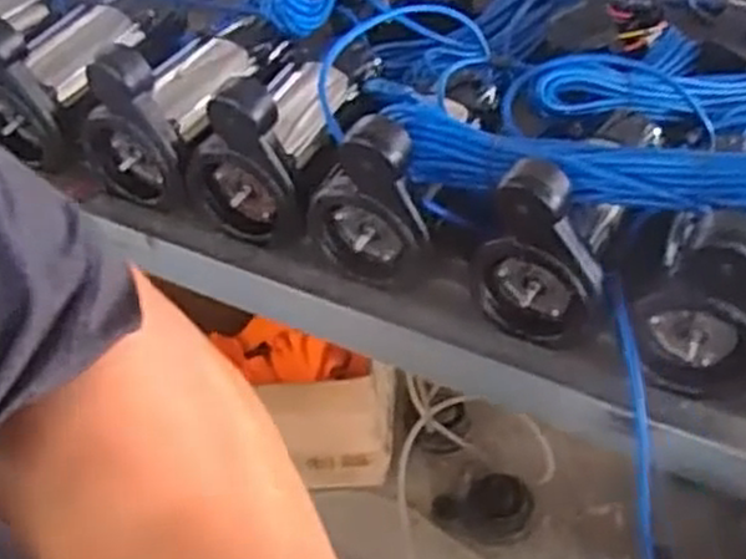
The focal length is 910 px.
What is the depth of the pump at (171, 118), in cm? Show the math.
Endpoints: (239, 26), (134, 203)
True span ~ 20.8 cm
Span in pixels = sqrt((239 - 134)**2 + (203 - 26)**2) = 206 px
Distance = focal length * true span / span in pixels = 910 * 20.8 / 206 = 91.9 cm
